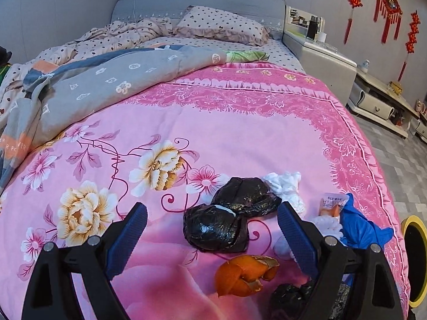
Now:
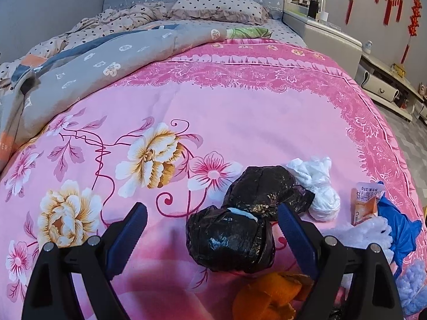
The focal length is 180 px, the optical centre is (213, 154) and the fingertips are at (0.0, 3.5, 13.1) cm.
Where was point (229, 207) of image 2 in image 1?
[215, 204]
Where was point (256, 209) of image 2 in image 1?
[234, 207]
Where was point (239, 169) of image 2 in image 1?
[226, 179]
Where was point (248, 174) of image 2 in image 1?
[231, 182]
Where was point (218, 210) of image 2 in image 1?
[207, 206]
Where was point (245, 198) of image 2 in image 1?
[227, 198]
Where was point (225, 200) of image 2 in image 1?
[213, 200]
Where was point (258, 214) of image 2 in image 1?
[236, 210]
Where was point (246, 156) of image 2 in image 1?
[233, 170]
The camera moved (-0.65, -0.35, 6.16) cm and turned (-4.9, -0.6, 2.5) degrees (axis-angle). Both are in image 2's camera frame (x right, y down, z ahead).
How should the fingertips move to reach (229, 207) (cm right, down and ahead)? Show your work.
Same point in image 1: (215, 204)
Lens distortion: small
With the camera's turn undone = (215, 204) rotated by (4.9, 0.6, -2.5) degrees = (219, 188)
Shift in y = 188 - 207 = -19 px
Pixels from centre = 188 - 154 = 34 px
Depth = (focal length × move down - pixels from centre × move ahead) / shift = (180 × (-0.35) - 34 × 6.16) / (-19) = (-63 - 209.44) / (-19) = -272.44 / (-19) = 14.3 cm
Right of the camera ≈ 1.4 cm
Down from the camera ≈ 4.4 cm
From the fingertips = (right, down, depth) - fingertips = (1.4, 4.4, 14.3) - (0.0, 3.5, 13.1) = (1.4, 0.9, 1.2) cm
Between the fingers? maybe
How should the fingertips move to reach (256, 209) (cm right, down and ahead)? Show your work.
Same point in image 1: (234, 207)
Lens distortion: small
With the camera's turn undone = (234, 207) rotated by (4.9, 0.6, -2.5) degrees = (237, 190)
Shift in x = 237 - 256 = -19 px
Pixels from centre = 237 - 213 = 24 px
Depth = (focal length × move right - pixels from centre × move ahead) / shift = (180 × (-0.65) - 24 × 6.16) / (-19) = (-117 - 147.84) / (-19) = -264.84 / (-19) = 13.9 cm
Right of the camera ≈ 3.5 cm
Down from the camera ≈ 4.5 cm
From the fingertips = (right, down, depth) - fingertips = (3.5, 4.5, 13.9) - (0.0, 3.5, 13.1) = (3.5, 1.0, 0.8) cm
Between the fingers? maybe
